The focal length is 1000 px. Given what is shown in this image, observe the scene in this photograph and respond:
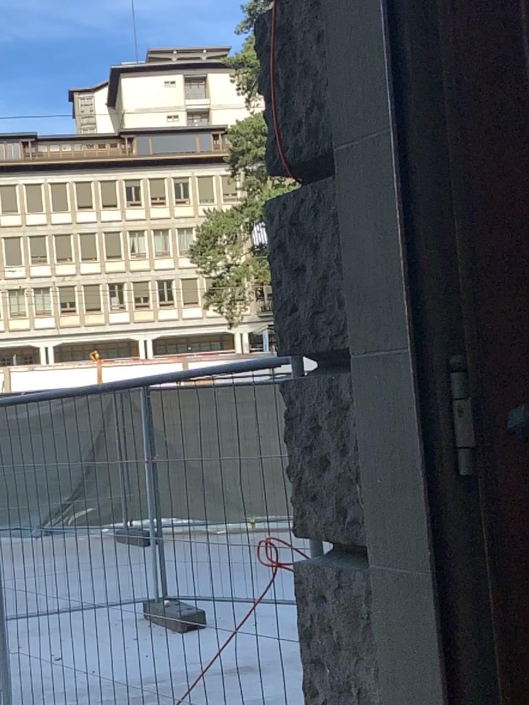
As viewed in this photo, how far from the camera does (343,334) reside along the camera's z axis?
248cm

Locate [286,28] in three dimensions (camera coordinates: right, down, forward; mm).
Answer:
(58, -863, 2688)

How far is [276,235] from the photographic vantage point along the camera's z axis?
277 cm

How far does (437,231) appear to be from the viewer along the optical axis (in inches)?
78.2

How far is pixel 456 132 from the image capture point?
1.96 meters

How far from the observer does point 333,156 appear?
247 cm

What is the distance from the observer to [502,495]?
6.25ft

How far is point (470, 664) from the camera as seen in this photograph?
76.6 inches

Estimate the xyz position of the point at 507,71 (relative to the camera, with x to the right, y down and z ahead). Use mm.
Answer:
(448, -520, 1888)

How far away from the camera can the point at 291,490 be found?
106 inches

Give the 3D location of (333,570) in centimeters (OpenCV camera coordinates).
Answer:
(18, 57, 264)

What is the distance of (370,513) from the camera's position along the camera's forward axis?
2.45m

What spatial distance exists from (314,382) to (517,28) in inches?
39.9
